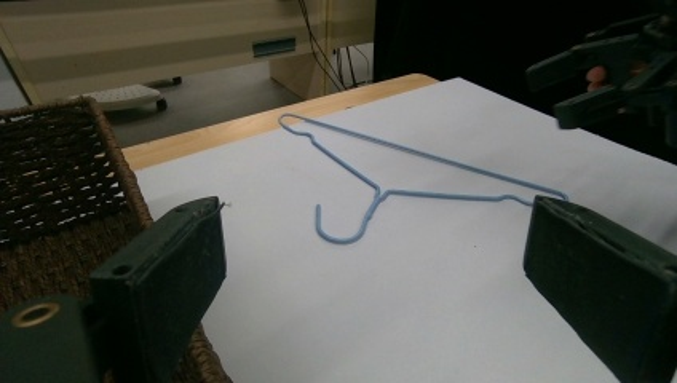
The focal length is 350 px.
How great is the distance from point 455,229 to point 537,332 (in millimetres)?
119

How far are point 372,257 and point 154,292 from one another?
0.271 meters

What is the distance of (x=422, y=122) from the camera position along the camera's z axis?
1.767 ft

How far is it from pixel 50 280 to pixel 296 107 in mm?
417

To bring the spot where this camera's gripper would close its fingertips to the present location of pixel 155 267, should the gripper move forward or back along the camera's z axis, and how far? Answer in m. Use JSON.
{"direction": "back", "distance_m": 0.050}

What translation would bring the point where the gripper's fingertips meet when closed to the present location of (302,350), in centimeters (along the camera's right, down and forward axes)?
(-3.6, 10.8, 13.7)

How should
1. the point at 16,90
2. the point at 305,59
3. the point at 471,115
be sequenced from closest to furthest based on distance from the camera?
the point at 471,115 < the point at 16,90 < the point at 305,59

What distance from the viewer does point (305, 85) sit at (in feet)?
6.167

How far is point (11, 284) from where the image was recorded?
0.904 feet

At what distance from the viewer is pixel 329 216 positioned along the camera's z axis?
0.362 meters

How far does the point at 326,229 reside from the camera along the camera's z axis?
34.8 cm

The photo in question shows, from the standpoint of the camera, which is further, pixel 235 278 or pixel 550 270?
pixel 235 278

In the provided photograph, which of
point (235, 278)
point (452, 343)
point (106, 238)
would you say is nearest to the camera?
point (452, 343)

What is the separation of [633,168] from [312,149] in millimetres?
433

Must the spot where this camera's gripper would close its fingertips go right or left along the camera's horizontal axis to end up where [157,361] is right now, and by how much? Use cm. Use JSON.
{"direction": "left", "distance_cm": 4.4}

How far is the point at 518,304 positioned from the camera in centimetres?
29.1

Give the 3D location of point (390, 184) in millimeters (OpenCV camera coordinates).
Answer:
(61, -9, 412)

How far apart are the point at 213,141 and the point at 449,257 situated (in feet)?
1.175

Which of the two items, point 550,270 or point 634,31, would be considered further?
point 634,31

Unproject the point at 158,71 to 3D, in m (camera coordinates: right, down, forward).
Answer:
(-0.675, -0.453, 1.290)

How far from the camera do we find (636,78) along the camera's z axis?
25.6 centimetres

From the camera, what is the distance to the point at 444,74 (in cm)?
125.5

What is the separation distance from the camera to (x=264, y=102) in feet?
6.104

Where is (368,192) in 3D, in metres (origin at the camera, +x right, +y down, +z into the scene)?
(0.033, 0.001, 0.397)

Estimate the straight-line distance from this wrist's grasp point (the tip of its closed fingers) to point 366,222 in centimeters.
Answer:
24.5

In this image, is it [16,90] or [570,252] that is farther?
[16,90]

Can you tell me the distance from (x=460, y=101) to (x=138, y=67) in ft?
3.848
